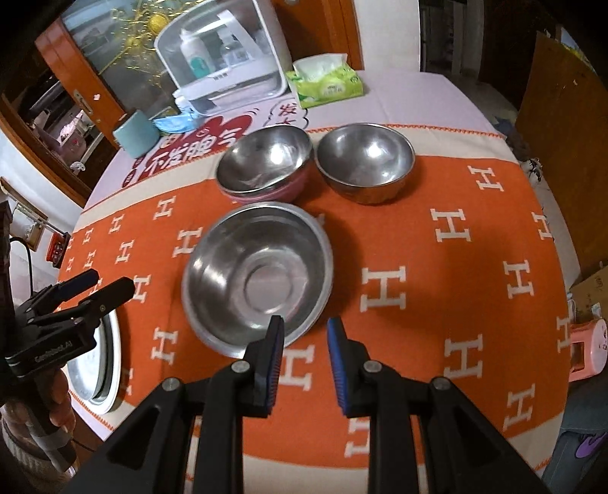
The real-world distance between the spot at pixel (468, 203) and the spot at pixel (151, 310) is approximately 45cm.
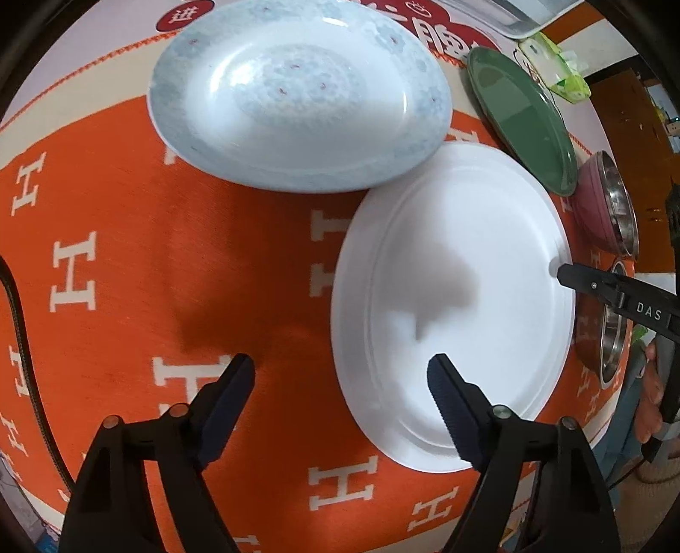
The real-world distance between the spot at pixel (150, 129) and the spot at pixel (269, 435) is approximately 20cm.
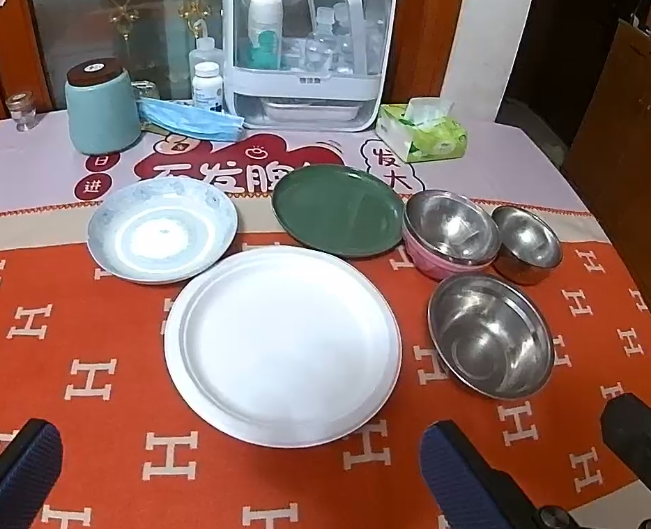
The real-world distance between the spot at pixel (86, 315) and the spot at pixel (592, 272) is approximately 71cm.
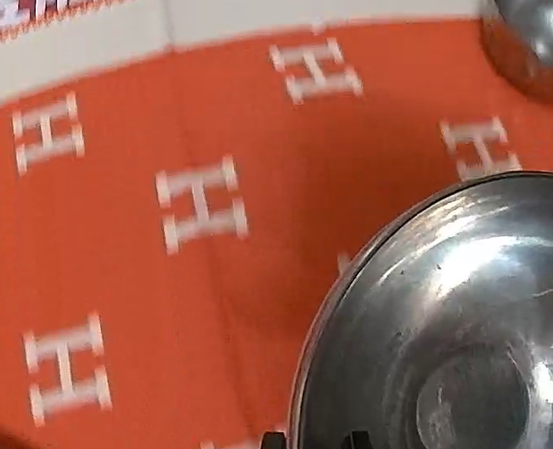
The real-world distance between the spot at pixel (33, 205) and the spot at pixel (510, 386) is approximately 26cm.
